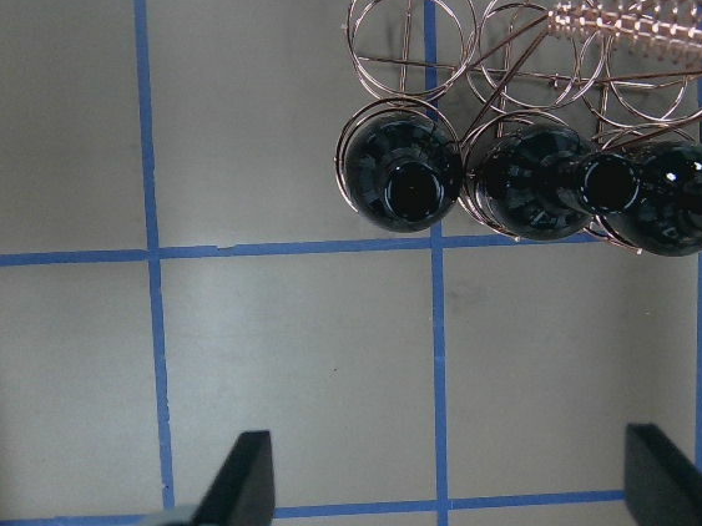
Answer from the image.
How far does the bottle at (403, 167) sit to either side of the jaws? (Unit: inches)
Answer:
0.5 in to the left
What's the approach distance from the fingertips to the bottle at (403, 167)? (Unit: inches)
Answer:
3.5 in
I'd like to know the vertical offset, gripper frame, from my fingers' line to the bottle at (403, 167). (Unit: inches)
Answer:
3.0 in up
